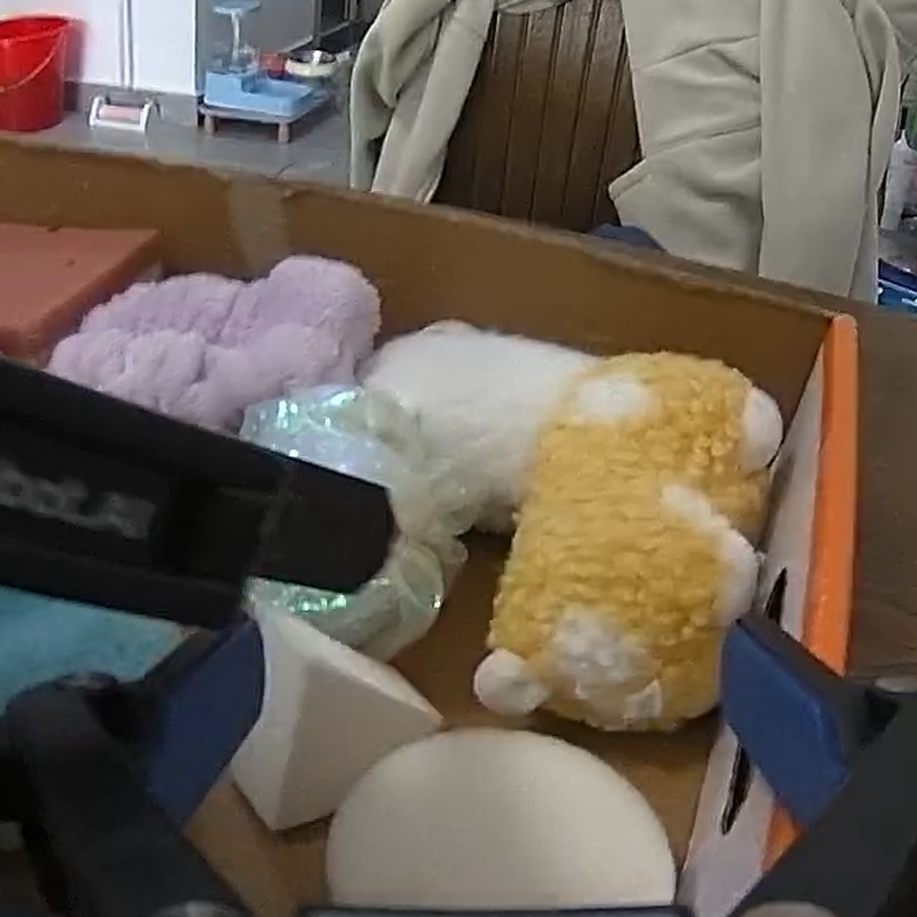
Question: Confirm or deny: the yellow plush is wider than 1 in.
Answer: Yep

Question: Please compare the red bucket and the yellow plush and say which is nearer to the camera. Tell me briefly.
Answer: Closer: the yellow plush

